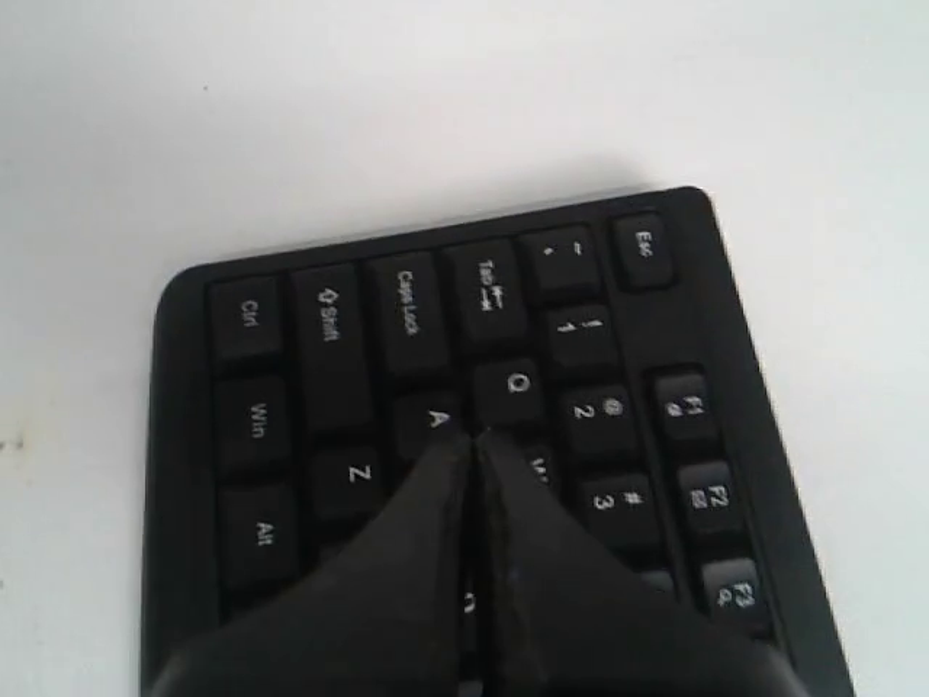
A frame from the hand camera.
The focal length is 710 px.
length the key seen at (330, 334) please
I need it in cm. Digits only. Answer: 3.9
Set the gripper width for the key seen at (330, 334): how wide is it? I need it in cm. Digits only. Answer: 1.5
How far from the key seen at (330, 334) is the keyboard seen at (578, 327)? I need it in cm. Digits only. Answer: 5.7
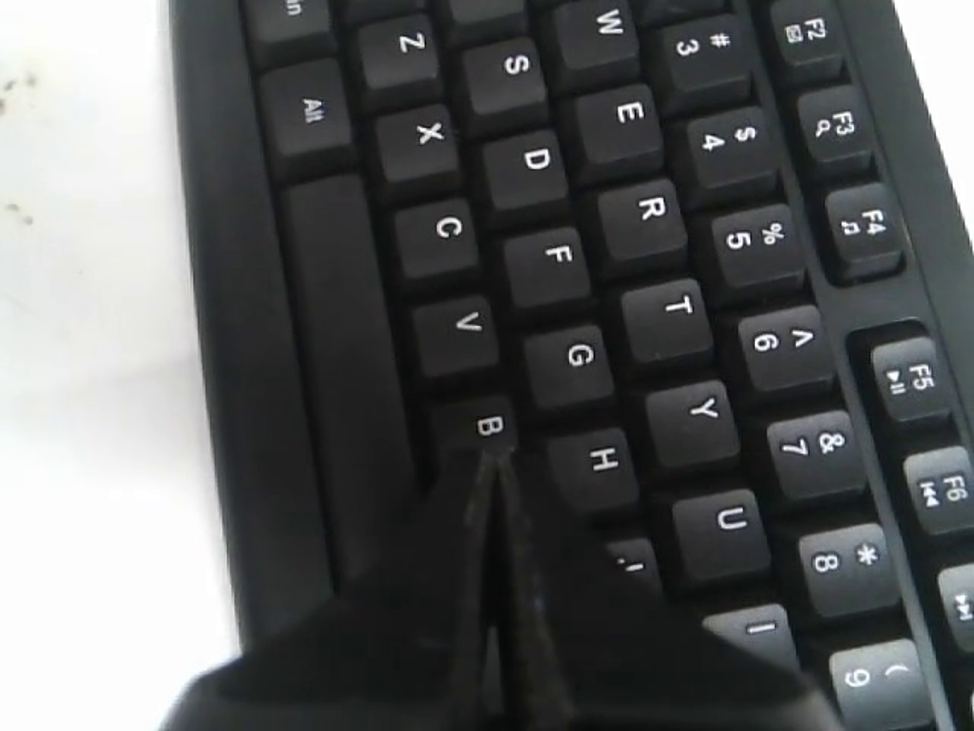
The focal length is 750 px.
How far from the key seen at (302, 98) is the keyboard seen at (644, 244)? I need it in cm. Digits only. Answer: 7.2
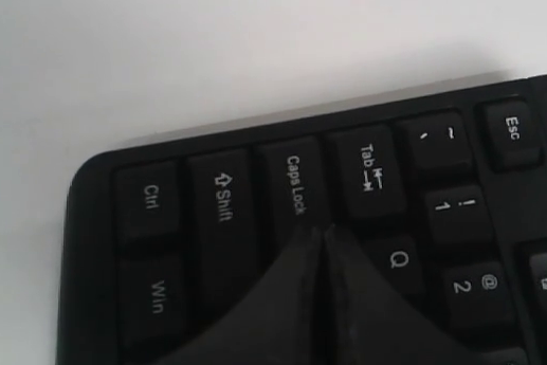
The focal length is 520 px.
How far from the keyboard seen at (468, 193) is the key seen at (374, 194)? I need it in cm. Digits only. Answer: 2.3
